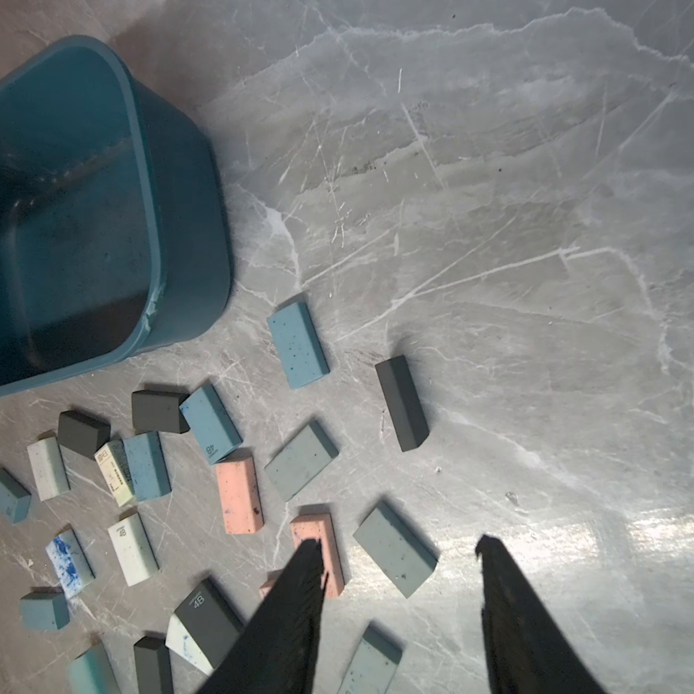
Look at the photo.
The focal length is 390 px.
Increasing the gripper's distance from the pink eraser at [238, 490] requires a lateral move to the right.
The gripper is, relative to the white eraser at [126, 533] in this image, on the right.
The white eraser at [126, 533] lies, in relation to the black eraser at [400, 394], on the left side of it in the image.
